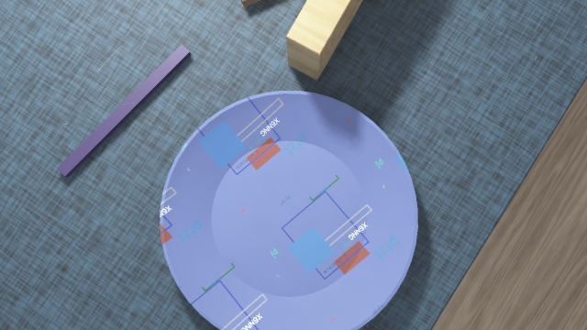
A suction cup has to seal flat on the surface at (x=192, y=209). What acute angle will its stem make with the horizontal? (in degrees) 61
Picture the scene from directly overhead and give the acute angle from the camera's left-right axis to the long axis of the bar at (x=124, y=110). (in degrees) 46
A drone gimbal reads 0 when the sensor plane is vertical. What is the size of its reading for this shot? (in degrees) 84
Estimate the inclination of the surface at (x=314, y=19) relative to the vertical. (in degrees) 90
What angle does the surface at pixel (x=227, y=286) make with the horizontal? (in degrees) 28
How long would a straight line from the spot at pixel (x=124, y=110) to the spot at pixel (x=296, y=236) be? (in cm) 19
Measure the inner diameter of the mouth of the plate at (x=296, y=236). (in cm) 21
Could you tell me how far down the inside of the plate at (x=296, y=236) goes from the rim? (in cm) 2
